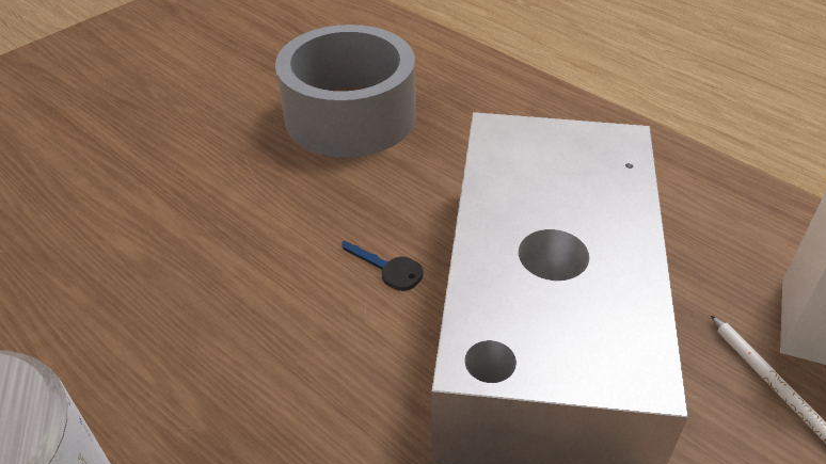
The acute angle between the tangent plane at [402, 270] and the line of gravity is 89°.
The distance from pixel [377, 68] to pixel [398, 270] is 0.192 m.
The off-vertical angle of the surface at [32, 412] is 90°.
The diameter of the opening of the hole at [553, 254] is 0.036 m.
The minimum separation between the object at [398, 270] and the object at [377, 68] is 0.084 m.
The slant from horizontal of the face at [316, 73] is 90°.
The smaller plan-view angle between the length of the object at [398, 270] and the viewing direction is 54°.
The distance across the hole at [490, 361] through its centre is 0.023 m.
